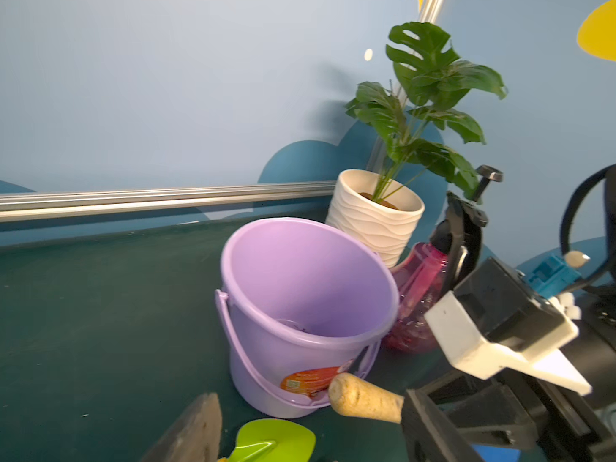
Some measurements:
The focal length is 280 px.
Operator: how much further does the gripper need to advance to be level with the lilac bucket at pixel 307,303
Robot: Still 291mm.
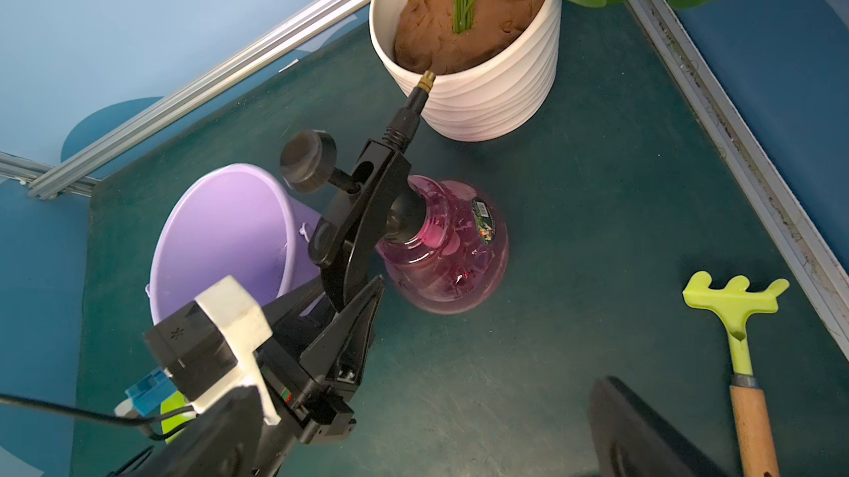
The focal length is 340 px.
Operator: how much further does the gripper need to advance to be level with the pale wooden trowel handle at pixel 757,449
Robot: Still 120mm.
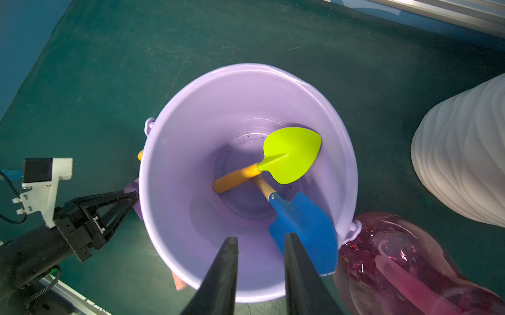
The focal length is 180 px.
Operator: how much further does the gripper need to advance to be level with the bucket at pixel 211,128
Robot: Still 183mm.
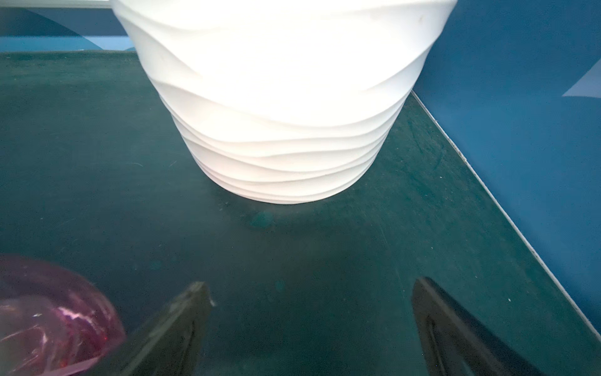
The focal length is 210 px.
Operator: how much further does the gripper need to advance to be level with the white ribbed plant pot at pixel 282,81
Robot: Still 37mm.
